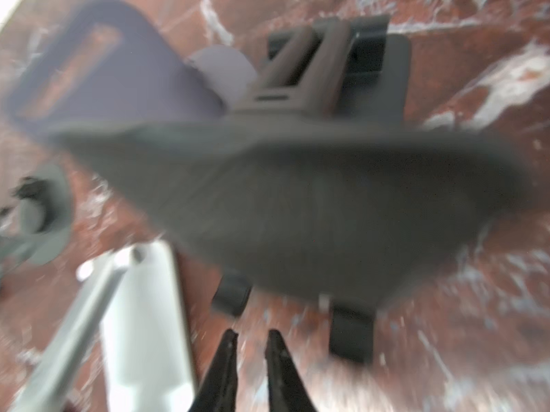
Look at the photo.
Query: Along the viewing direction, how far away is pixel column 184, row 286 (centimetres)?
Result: That's 13.8 centimetres.
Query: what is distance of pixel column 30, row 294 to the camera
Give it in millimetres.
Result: Somewhere near 177 millimetres.
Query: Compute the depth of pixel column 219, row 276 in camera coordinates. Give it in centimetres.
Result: Estimated at 13.1 centimetres.
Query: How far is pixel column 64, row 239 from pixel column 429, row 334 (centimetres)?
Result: Approximately 24.4 centimetres.
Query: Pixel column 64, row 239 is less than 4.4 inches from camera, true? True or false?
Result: False.
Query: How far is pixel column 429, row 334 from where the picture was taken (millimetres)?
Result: Around 103 millimetres.
